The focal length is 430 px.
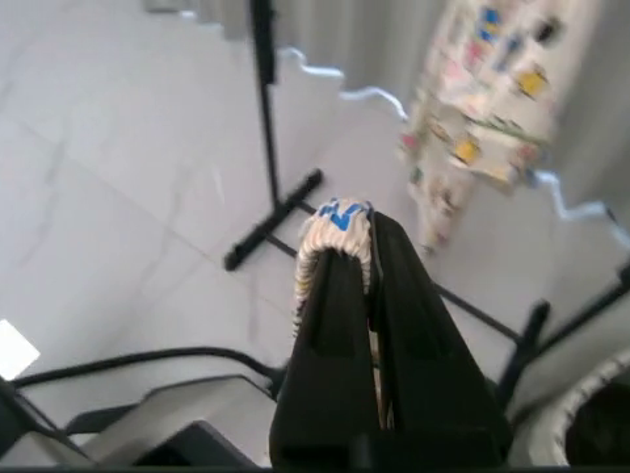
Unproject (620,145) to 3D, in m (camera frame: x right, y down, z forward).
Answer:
(0.761, -0.228, 1.030)

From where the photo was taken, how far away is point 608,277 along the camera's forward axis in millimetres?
1101

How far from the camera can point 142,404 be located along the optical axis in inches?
27.43

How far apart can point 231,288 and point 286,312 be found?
0.154 metres

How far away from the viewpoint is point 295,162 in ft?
4.269

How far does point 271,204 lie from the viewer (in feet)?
3.991

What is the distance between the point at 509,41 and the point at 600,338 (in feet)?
2.989

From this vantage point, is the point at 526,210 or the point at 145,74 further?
the point at 145,74

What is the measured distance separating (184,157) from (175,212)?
205 mm

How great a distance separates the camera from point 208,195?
1.230m

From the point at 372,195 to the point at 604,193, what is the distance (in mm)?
642

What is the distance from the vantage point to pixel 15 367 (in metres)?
0.963

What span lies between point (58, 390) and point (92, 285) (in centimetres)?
25.6

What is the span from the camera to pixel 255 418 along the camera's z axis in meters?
0.683

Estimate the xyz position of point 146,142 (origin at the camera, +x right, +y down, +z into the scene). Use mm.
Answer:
(-528, -293, 1335)

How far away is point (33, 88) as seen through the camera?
1.448m

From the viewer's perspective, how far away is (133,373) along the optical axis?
3.148 feet

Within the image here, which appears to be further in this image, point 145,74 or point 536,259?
point 145,74

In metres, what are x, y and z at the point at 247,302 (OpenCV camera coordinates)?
(-0.169, 0.165, 1.057)

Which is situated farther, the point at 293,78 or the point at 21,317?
the point at 293,78

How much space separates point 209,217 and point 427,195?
68.9 cm
